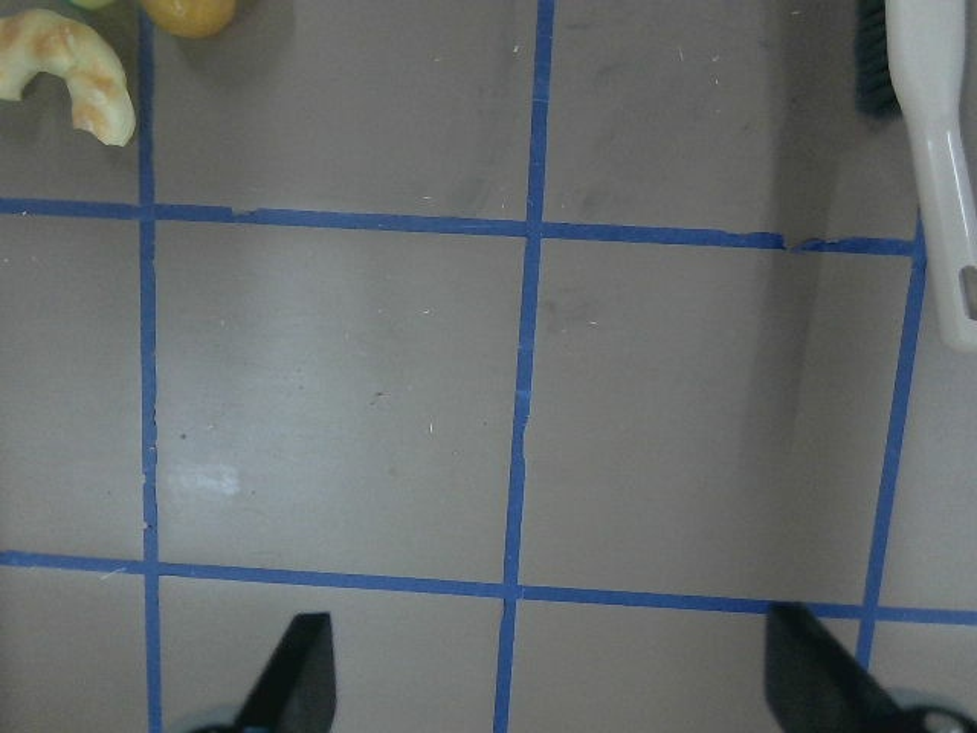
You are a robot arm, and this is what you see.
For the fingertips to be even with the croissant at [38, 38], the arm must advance 271 mm.
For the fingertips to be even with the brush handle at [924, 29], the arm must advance 230 mm.
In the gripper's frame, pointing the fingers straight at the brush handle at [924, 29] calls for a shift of 211 mm to the right and 212 mm up.
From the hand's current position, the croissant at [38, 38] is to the left.
